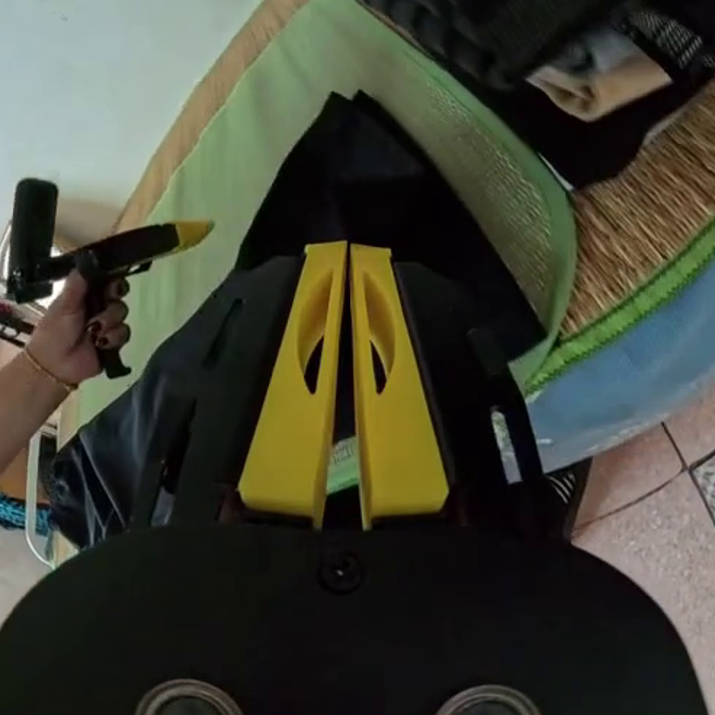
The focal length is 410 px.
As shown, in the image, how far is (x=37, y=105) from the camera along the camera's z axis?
0.744 m

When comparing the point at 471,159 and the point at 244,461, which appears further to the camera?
the point at 471,159

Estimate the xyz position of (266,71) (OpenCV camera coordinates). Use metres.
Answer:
(-0.153, -0.471, 0.558)

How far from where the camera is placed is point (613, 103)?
0.425 ft

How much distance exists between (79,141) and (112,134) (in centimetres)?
10.8

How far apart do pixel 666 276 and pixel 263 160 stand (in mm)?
479

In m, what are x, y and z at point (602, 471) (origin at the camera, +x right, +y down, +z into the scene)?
(0.404, 0.207, 0.614)

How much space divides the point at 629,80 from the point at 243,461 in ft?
0.624

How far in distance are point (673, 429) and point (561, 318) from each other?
548 mm

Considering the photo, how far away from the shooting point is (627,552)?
0.561 meters

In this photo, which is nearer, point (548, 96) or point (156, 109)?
point (548, 96)

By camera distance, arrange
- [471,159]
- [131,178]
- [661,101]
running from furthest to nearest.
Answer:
1. [131,178]
2. [471,159]
3. [661,101]

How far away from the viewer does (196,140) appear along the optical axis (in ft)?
2.414

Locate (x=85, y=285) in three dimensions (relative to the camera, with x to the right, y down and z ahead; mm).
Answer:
(-231, -51, 295)

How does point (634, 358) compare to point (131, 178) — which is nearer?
point (634, 358)

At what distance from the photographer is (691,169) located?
145 mm

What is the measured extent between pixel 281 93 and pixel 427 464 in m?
0.589

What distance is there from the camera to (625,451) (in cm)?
59.1

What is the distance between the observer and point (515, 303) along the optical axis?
0.679ft

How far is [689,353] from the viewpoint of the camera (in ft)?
0.596

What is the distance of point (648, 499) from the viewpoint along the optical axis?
0.553m

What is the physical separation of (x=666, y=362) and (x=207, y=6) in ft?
3.590

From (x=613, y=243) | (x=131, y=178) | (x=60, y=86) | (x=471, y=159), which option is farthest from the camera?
(x=131, y=178)
